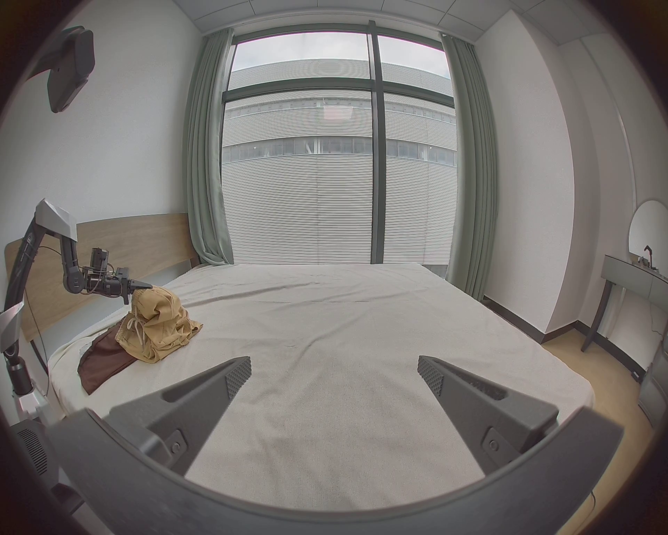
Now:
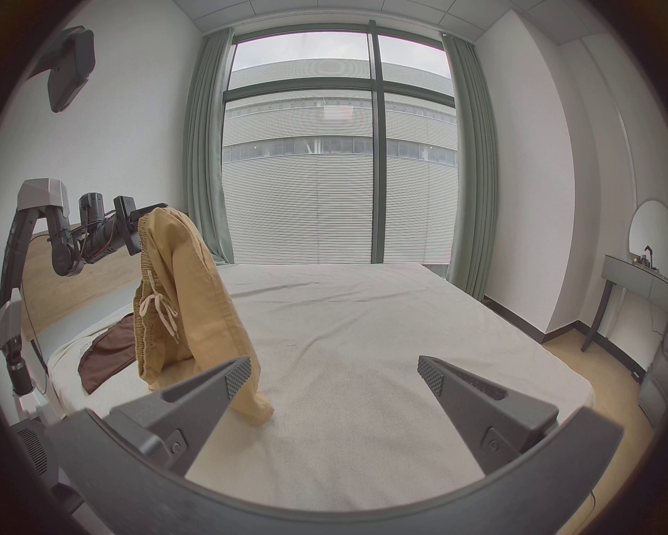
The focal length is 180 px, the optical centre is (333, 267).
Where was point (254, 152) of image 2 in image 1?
[253, 152]
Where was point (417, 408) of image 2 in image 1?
[417, 409]
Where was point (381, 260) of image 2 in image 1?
[381, 260]
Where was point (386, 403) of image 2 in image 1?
[385, 403]
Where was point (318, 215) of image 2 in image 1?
[318, 215]
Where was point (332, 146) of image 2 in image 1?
[332, 147]
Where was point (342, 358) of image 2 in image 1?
[341, 358]
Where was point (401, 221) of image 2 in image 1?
[401, 221]
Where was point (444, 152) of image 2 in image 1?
[444, 152]
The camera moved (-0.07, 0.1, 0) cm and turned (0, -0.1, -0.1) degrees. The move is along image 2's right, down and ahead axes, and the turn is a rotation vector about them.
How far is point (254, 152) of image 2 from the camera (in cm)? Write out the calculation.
Match in image 1: (253, 152)
Lens distortion: too large to triangulate
Estimated depth ~ 130.7 cm
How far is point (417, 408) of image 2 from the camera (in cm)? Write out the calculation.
Match in image 1: (417, 409)
Lens distortion: too large to triangulate
Estimated depth ~ 30.3 cm
